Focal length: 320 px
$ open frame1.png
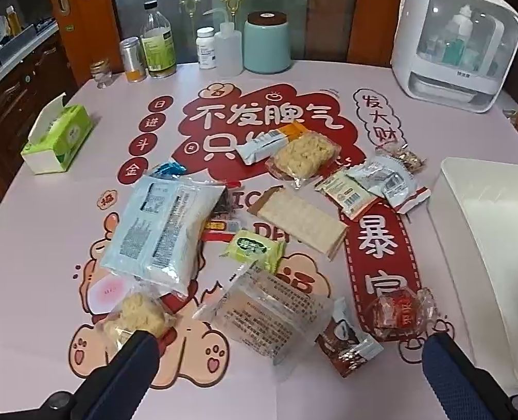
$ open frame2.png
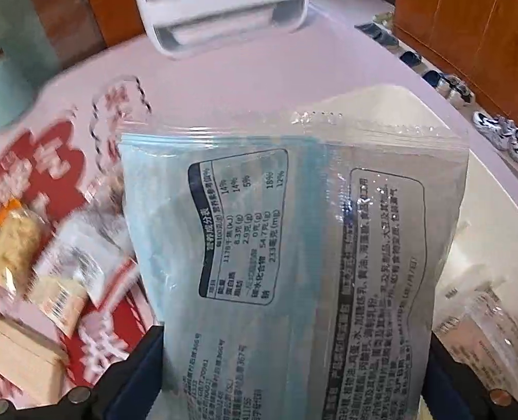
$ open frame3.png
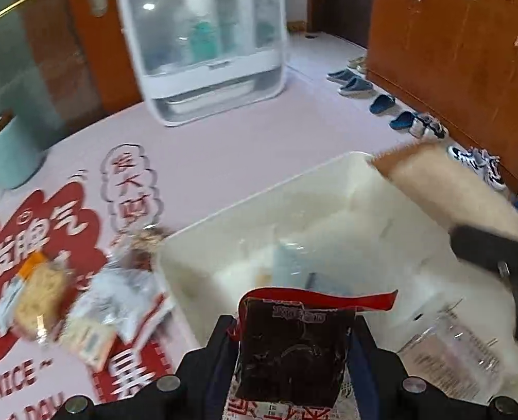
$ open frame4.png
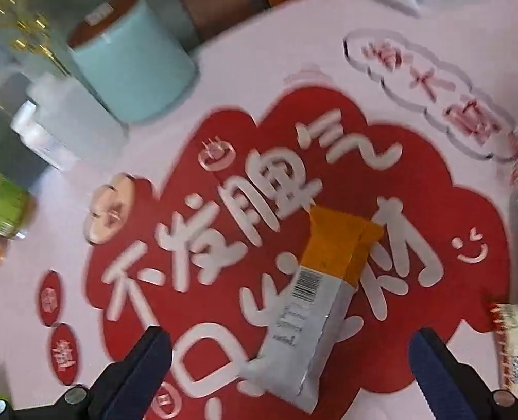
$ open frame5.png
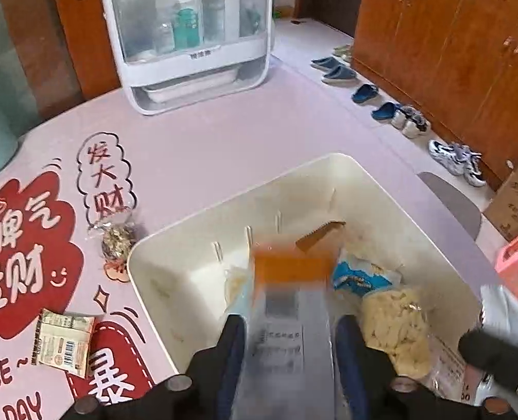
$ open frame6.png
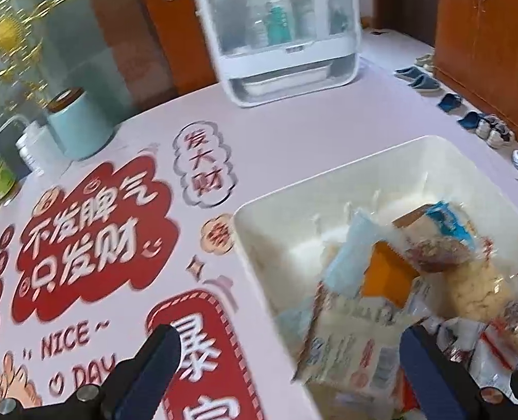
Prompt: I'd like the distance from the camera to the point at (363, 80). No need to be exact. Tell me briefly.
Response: It's roughly 555 millimetres from the lens.

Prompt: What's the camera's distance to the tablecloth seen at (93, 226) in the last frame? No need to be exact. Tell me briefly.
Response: Looks like 441 millimetres.

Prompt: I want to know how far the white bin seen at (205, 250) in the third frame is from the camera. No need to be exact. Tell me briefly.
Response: Approximately 304 millimetres.

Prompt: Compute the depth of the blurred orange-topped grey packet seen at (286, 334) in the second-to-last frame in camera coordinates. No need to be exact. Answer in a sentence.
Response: The camera is 107 millimetres from the blurred orange-topped grey packet seen at (286, 334) in the second-to-last frame.

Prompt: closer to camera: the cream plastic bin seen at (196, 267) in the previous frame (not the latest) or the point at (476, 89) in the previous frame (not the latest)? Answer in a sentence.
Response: The closer one is the cream plastic bin seen at (196, 267) in the previous frame (not the latest).

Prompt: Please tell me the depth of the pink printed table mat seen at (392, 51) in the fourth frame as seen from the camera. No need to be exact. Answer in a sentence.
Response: The camera is 288 millimetres from the pink printed table mat seen at (392, 51) in the fourth frame.

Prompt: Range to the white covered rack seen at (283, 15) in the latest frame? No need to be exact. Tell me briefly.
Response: Depth: 456 millimetres.

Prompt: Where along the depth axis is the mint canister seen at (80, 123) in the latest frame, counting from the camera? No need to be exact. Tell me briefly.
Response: Maybe 526 millimetres.

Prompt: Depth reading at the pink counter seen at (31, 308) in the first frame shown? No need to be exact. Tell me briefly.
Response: About 348 millimetres from the camera.

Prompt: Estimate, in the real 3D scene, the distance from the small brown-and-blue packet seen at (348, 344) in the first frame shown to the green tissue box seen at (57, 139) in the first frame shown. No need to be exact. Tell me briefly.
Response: Straight line: 562 millimetres.

